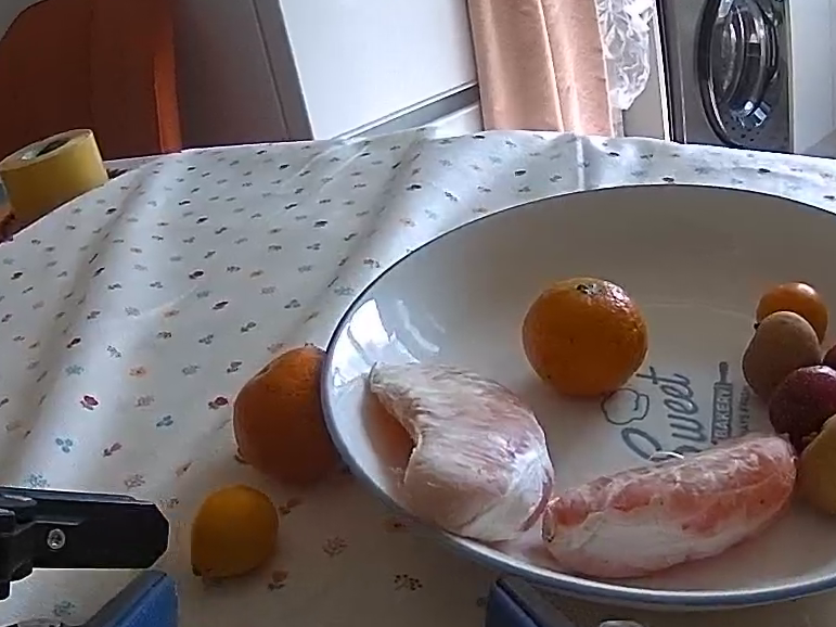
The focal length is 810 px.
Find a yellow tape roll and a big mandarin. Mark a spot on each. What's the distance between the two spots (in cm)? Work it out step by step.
Yellow tape roll: pixel (47, 175), depth ≈ 55.3 cm
Big mandarin: pixel (583, 331), depth ≈ 23.9 cm
Difference across the image ≈ 31.7 cm
Depth difference = 55.3 − 23.9 = 31.4 cm
Total distance = √(difference across the image² + depth difference²) = √(31.7² + 31.4²) = 44.6 cm
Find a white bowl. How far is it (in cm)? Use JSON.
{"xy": [697, 253], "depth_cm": 27.8}
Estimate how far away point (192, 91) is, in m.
1.183
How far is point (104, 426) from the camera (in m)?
0.311
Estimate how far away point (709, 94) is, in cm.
152.8
